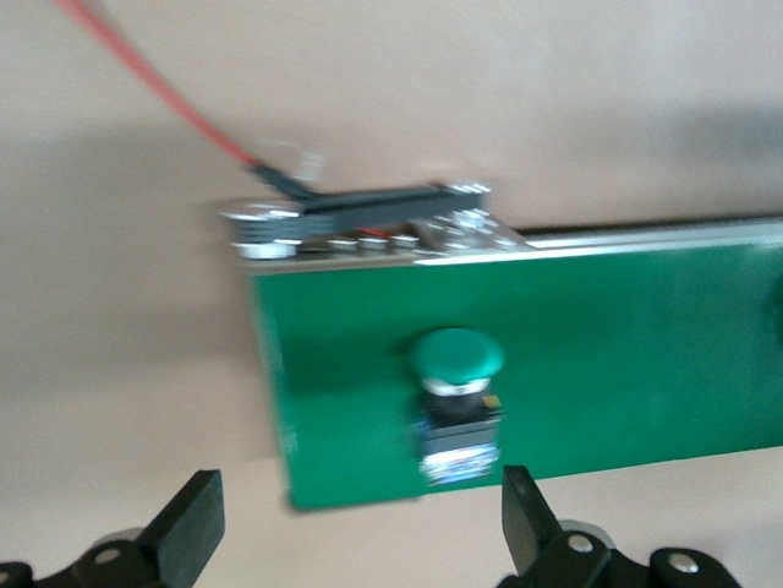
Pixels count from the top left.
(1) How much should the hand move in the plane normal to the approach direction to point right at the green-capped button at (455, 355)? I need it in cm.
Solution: Right by 4 centimeters; up by 3 centimeters.
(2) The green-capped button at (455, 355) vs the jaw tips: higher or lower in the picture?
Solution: Higher.
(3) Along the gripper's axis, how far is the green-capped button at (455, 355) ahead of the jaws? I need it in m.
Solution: 0.07 meters.
